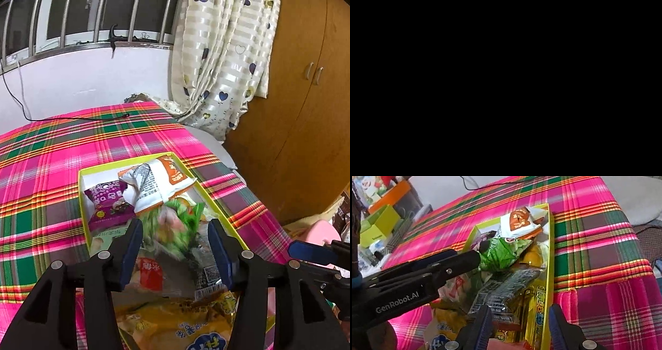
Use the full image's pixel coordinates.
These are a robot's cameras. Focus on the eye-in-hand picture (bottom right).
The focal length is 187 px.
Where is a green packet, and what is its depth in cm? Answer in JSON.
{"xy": [504, 252], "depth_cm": 21.4}
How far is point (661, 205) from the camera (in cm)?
47.3
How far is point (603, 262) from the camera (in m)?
0.213
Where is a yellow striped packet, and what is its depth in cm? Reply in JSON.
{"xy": [535, 322], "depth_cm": 17.2}
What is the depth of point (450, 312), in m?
0.198
